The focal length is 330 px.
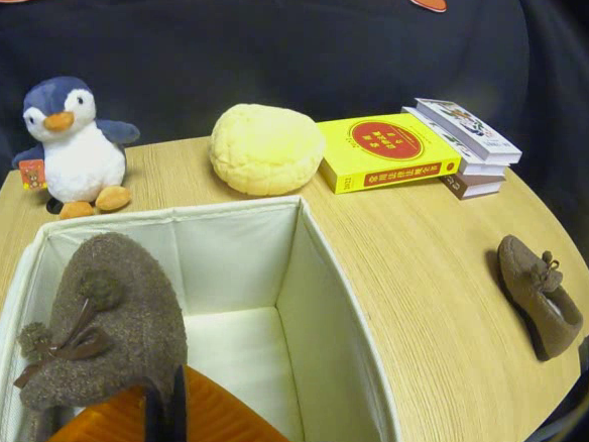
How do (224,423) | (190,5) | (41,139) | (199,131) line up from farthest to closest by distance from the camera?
(199,131)
(190,5)
(41,139)
(224,423)

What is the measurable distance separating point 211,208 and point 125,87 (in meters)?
0.52

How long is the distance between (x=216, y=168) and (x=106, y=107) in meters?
0.34

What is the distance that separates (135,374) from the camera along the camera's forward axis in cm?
10.5

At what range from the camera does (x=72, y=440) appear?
61 millimetres

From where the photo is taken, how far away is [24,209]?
390 millimetres

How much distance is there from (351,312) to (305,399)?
13.2cm

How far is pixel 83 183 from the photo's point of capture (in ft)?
1.19

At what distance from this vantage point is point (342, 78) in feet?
2.24

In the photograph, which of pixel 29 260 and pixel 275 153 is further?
pixel 275 153

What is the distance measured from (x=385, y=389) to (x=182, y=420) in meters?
0.10

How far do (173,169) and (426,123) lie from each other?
54.4cm

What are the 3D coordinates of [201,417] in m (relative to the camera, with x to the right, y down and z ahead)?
(-0.025, 0.076, 0.090)

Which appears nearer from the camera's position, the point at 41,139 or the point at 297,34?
the point at 41,139

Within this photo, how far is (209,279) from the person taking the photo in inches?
10.38

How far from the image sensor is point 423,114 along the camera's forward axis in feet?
2.31

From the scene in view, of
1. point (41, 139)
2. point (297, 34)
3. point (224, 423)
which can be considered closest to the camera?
point (224, 423)

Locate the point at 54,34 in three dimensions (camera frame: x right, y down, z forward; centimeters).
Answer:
(-39.7, -42.7, 40.9)

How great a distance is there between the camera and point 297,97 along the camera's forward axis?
2.241 ft

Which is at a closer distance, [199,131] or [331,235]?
[331,235]

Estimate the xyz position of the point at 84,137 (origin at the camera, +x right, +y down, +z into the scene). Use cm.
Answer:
(-26.0, -13.0, 35.1)

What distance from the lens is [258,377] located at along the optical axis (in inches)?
10.68

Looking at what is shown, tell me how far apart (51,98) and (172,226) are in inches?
10.75
